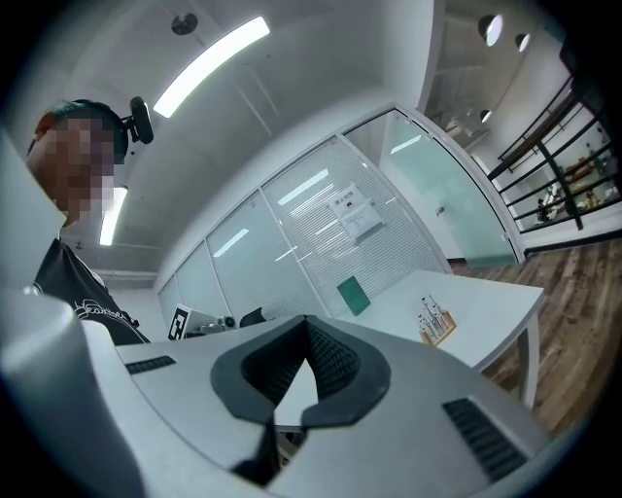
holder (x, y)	(435, 326)
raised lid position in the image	not in view
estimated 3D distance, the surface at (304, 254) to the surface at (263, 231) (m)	0.54
